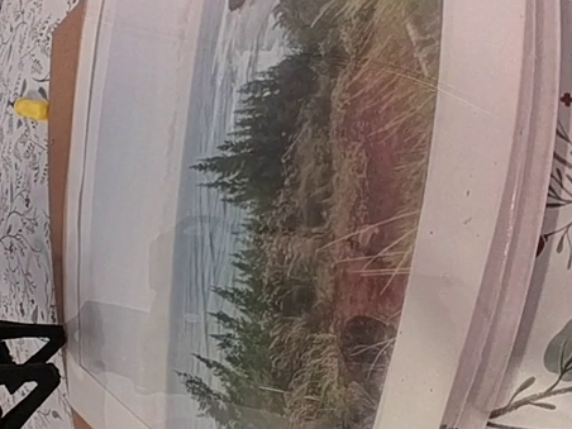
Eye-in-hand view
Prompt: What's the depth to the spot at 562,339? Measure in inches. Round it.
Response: Roughly 4 in from the viewpoint.

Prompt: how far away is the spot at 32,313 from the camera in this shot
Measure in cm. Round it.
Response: About 38 cm.

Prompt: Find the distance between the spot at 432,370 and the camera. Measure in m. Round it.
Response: The spot at 432,370 sits about 0.12 m away.

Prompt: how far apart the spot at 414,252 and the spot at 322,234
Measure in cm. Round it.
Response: Straight line: 4 cm.

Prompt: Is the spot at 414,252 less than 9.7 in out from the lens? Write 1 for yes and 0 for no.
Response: 1

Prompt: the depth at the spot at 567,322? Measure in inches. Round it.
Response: 4 in, roughly.

